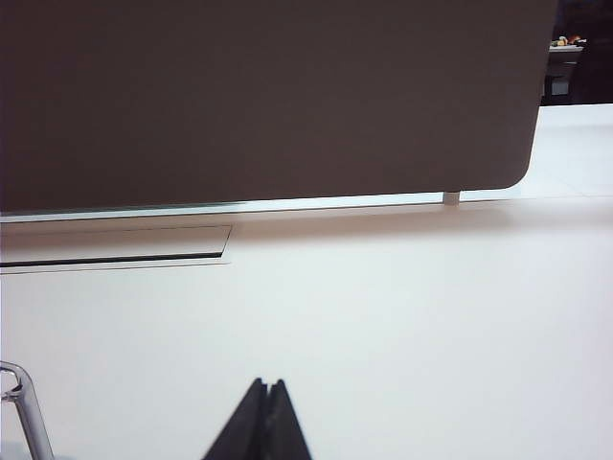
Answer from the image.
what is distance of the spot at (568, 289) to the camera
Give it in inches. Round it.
about 17 inches

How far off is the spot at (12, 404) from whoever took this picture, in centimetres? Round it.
about 32 centimetres

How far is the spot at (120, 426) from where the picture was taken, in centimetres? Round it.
about 30 centimetres

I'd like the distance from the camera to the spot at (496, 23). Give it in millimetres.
about 528 millimetres

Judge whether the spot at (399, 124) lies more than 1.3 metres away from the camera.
nope

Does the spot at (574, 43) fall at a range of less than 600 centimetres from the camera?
yep

